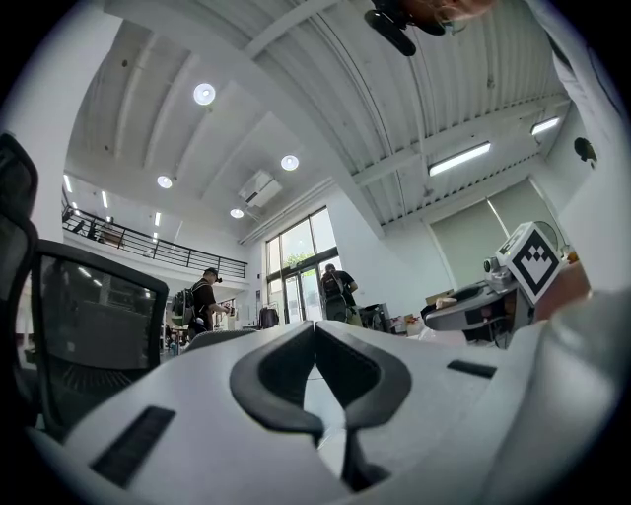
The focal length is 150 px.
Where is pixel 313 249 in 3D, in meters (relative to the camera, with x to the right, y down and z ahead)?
(-0.058, -0.022, 5.161)

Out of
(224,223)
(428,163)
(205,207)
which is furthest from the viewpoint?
(224,223)

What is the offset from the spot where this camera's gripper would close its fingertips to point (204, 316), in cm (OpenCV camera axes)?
(-135.6, 76.3, 137.6)

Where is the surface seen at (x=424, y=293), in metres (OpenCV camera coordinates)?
(2.391, 0.956, 2.738)

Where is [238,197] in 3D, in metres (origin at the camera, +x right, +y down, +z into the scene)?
(-3.001, -2.039, 5.279)

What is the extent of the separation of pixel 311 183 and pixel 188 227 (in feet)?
16.00

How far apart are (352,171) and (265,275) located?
518.3 cm

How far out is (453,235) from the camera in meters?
2.75

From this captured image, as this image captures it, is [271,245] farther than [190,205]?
Yes

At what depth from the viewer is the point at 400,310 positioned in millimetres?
2907

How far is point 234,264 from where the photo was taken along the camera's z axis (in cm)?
595.1

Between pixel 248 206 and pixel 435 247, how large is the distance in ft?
20.33

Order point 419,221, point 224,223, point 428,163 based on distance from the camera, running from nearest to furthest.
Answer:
point 428,163 → point 419,221 → point 224,223

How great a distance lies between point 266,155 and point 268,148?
24.6cm

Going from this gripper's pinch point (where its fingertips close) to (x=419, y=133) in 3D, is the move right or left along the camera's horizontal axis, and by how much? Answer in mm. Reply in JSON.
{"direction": "right", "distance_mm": 1226}

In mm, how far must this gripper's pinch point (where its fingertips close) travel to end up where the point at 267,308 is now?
5655

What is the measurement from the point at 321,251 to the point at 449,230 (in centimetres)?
366.2

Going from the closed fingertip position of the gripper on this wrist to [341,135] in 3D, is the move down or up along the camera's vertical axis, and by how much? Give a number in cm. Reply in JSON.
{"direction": "up", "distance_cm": 142.4}

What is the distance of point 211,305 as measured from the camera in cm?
152.4

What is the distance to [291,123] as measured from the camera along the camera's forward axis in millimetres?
1110

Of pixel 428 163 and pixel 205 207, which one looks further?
pixel 205 207

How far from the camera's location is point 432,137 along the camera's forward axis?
1455 mm

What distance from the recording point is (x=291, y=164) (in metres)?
4.02

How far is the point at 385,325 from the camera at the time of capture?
2322 millimetres

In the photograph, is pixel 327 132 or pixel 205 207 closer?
pixel 327 132

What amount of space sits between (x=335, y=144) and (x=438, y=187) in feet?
8.35

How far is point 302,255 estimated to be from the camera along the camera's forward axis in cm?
534.8
